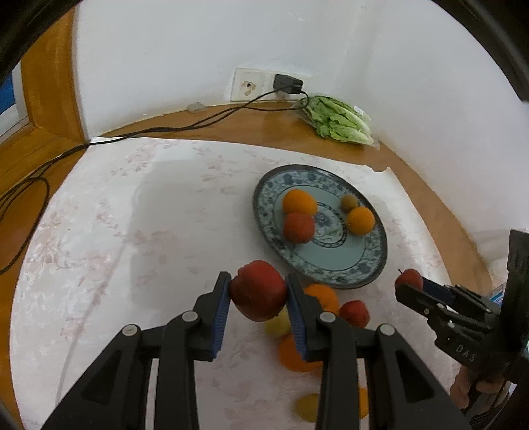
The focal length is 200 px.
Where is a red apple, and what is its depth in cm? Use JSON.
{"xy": [259, 292], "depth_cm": 9.9}
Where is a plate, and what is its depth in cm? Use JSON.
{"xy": [265, 189], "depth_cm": 22.9}
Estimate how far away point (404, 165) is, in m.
0.480
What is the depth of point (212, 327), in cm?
7.2
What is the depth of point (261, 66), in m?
0.381
